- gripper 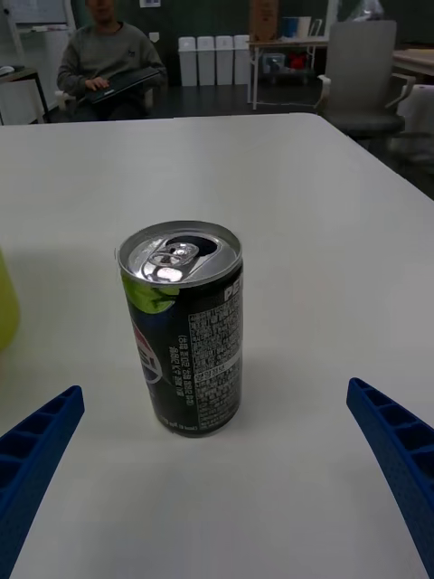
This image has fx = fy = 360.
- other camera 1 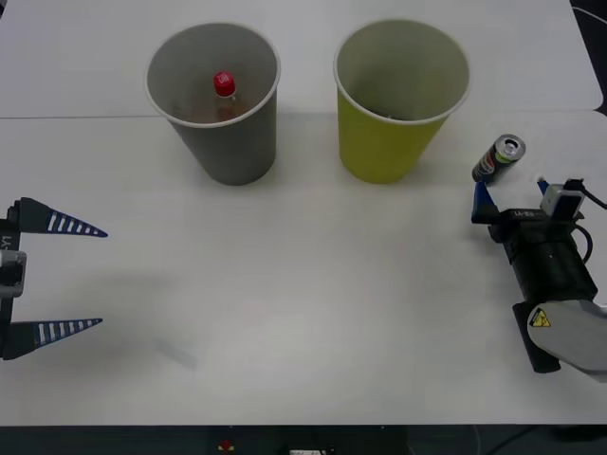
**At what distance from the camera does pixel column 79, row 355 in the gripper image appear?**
245 mm

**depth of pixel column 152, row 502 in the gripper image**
168 mm

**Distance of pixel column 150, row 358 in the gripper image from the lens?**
164 mm

